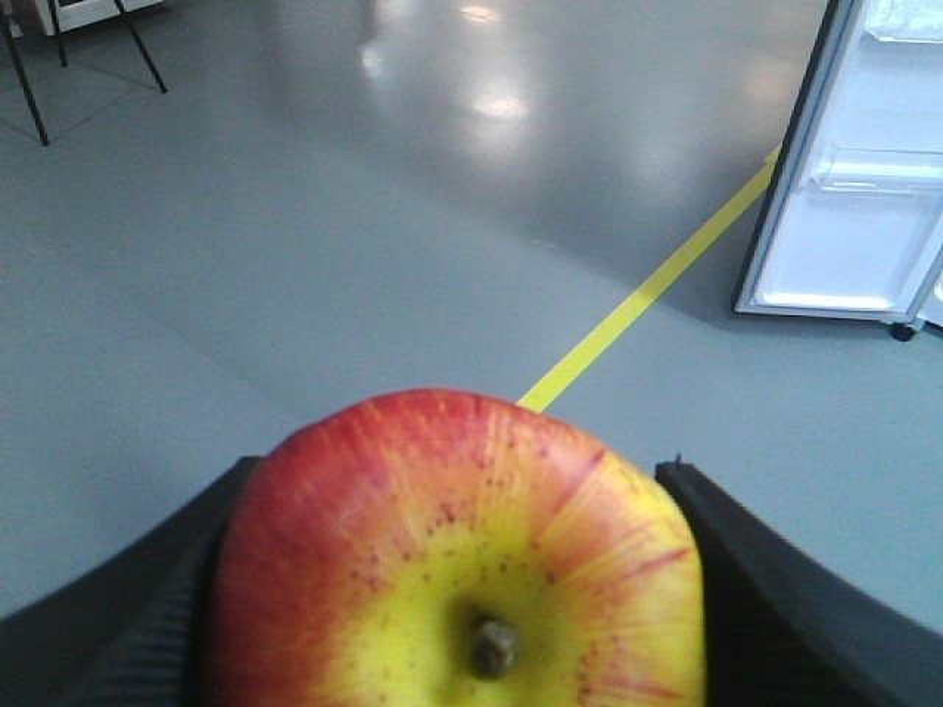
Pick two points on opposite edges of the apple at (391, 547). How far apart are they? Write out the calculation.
Actual size ≈ 6.1 cm
Edges: (221, 547), (694, 547)
Apparent size = 694 − 221 = 473 px
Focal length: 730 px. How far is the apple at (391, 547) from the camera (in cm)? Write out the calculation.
Distance from the camera = focal length × actual size ÷ apparent size = 730 × 6.1 ÷ 473 = 9.4 cm
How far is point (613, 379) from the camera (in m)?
1.583
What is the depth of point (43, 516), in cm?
132.9
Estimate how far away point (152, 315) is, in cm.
174.3
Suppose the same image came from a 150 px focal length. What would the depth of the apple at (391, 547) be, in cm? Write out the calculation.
Distance from the camera = focal length × actual size ÷ apparent size = 150 × 6.1 ÷ 473 = 1.9 cm
